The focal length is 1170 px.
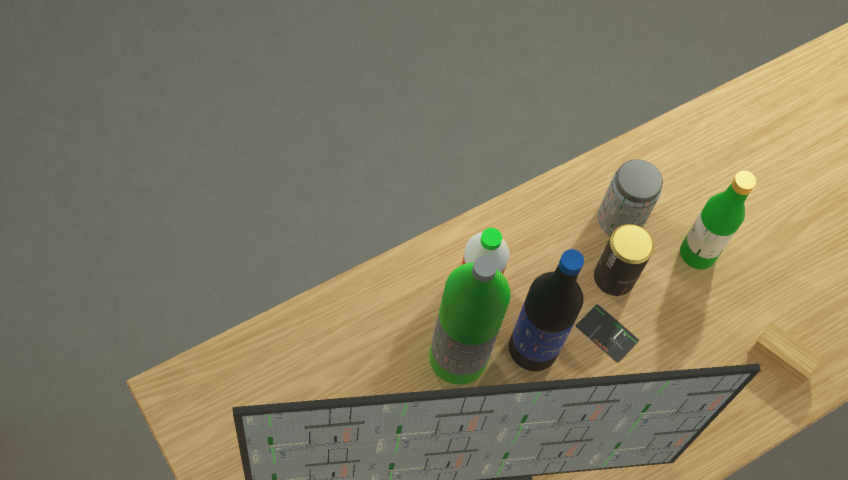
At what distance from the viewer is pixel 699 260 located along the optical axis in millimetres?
1826

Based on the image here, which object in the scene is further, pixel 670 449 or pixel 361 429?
pixel 670 449

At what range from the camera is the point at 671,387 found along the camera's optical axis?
129.4cm

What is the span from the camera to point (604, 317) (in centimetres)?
179.8

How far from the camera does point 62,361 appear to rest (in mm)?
2533

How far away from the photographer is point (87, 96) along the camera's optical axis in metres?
2.846

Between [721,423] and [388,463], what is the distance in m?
0.573

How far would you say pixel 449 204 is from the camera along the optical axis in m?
2.792

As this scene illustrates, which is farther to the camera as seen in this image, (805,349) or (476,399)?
(805,349)

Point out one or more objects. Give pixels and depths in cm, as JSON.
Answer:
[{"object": "card", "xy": [607, 333], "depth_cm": 178.6}, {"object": "bottle", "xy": [717, 223], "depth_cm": 172.7}]

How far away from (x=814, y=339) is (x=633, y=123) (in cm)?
122.1

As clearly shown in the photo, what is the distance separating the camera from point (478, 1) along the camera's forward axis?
3.081m

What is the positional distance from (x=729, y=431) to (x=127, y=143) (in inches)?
65.26

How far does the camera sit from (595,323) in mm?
1792

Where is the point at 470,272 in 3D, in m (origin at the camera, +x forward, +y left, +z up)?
(1.496, -0.060, -0.042)

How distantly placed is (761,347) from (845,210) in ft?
1.085

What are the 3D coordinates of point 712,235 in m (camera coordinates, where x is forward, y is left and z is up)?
(1.755, -0.433, 0.007)

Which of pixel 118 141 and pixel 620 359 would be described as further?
pixel 118 141
